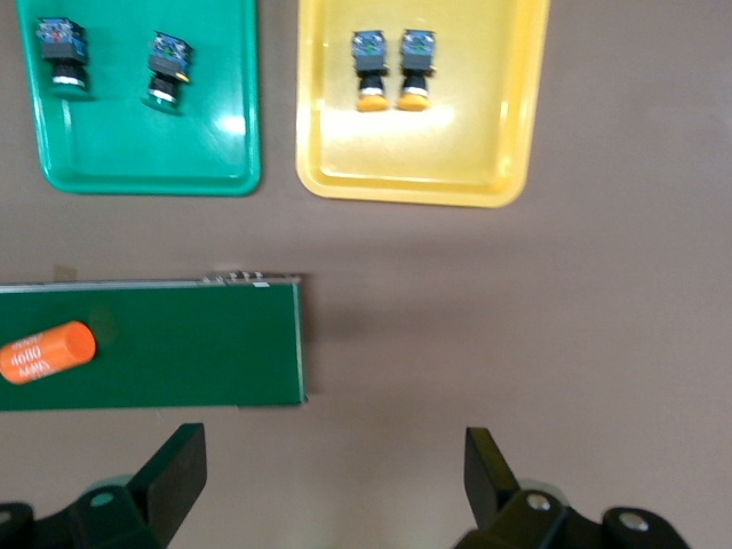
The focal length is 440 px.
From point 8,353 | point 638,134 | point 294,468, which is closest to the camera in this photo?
point 8,353

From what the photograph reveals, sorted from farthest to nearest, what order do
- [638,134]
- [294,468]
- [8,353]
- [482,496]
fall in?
[294,468], [638,134], [8,353], [482,496]

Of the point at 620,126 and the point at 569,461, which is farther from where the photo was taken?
the point at 569,461

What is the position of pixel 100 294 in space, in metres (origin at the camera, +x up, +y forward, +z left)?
(-0.021, 0.496, 0.304)

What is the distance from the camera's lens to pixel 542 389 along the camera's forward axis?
603 mm

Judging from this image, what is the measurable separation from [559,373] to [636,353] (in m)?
0.11

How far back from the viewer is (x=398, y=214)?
0.55 meters

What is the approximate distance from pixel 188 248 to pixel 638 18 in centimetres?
59.8

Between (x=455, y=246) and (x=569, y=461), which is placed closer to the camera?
(x=455, y=246)

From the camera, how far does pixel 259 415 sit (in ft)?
1.99

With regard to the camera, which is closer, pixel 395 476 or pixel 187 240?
pixel 187 240

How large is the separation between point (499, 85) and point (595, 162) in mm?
152

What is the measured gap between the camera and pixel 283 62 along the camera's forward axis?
0.51m

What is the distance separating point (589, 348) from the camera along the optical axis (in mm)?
591

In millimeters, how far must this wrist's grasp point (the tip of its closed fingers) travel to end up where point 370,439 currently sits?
483

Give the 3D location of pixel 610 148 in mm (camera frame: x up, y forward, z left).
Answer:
(156, 533, -293)

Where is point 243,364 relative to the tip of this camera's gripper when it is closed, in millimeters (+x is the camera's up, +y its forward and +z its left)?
(-43, 354, 137)

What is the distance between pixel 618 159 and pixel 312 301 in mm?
417

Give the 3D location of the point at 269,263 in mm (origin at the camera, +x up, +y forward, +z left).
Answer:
(16, 559, 126)

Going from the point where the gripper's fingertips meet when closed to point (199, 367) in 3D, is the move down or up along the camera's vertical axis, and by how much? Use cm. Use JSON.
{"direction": "down", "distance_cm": 4.7}

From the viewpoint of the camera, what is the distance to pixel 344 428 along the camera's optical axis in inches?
24.09

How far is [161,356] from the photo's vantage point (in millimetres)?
513

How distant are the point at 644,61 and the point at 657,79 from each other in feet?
0.09

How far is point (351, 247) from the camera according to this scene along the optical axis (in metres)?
0.56

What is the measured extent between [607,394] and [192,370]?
54.6cm

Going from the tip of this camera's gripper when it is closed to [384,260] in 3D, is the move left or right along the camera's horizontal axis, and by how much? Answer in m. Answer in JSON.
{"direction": "right", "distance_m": 0.031}

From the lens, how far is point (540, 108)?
20.56 inches
